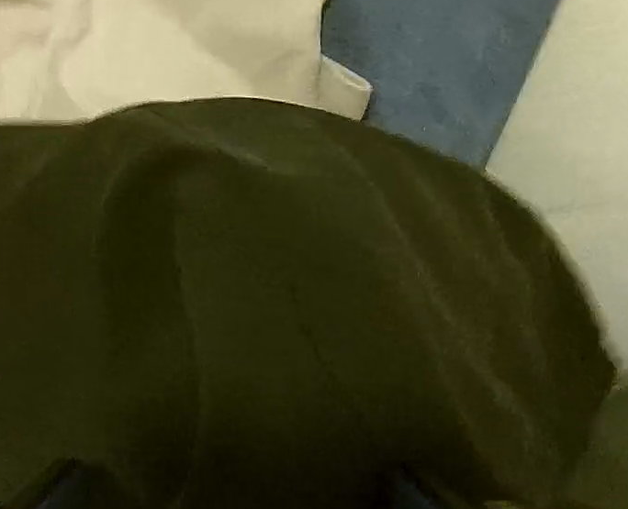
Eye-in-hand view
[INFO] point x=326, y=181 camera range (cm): 15.1
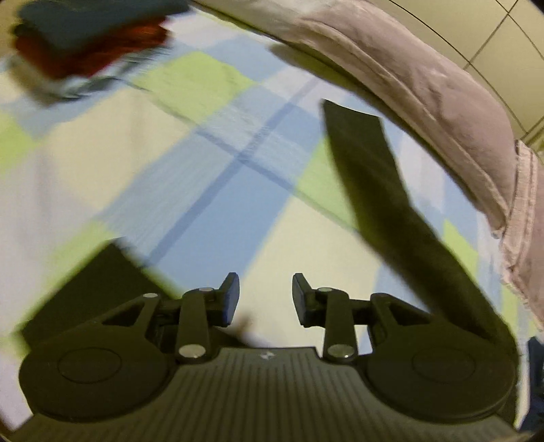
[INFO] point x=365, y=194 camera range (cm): 33.6
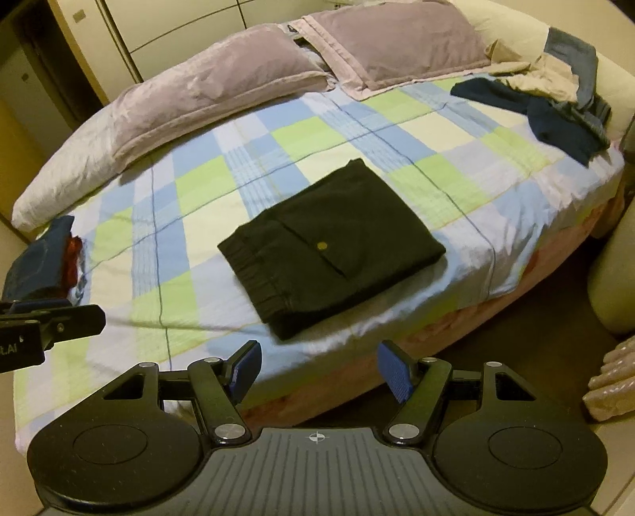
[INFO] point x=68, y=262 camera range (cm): 52.3
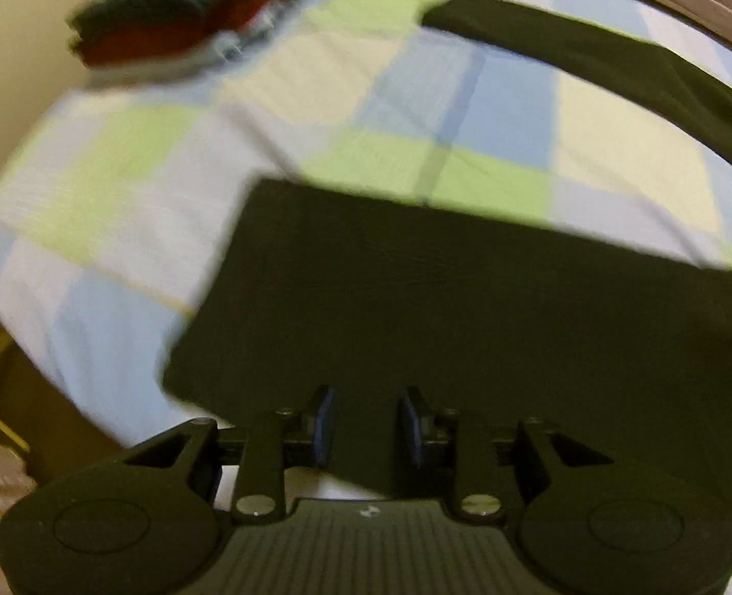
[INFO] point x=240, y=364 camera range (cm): 17.5
